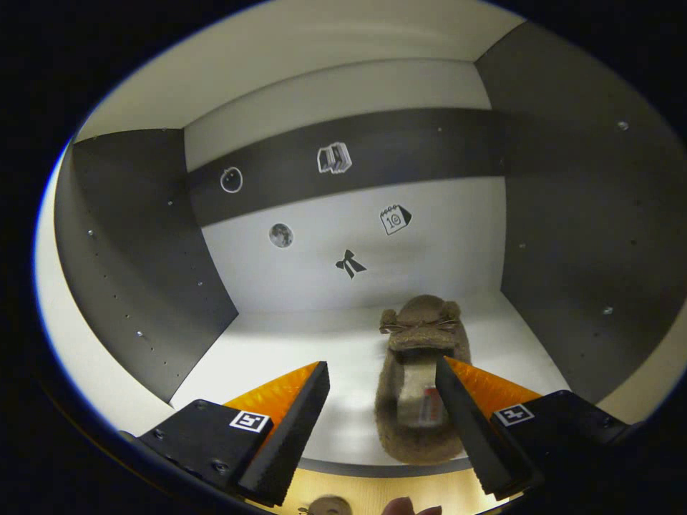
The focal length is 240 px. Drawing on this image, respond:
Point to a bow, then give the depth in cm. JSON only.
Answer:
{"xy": [349, 264], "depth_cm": 34.8}

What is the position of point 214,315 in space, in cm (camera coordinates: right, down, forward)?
(-24.3, 11.7, 36.6)

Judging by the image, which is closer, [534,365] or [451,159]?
[534,365]

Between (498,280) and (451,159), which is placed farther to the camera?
(498,280)

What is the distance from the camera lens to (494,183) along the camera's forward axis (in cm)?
25.7

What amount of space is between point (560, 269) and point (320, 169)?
32.2 cm

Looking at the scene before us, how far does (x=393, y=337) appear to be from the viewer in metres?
0.187

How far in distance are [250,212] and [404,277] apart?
0.269 metres

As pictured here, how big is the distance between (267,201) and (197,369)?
32.8 centimetres

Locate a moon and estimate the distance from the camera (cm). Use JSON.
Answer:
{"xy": [280, 234], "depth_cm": 34.6}

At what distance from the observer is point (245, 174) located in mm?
313

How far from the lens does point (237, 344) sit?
1.101ft

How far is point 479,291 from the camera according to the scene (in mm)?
328

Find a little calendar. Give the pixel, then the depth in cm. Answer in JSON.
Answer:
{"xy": [395, 218], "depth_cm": 30.8}

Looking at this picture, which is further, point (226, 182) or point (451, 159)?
point (226, 182)

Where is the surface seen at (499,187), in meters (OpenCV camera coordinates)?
(0.216, -0.116, 0.258)

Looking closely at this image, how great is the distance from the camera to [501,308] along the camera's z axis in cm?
27.5

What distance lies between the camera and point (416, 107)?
9.35 inches

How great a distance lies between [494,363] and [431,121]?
35.5 centimetres

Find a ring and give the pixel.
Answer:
(230, 179)

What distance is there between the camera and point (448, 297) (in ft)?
1.125
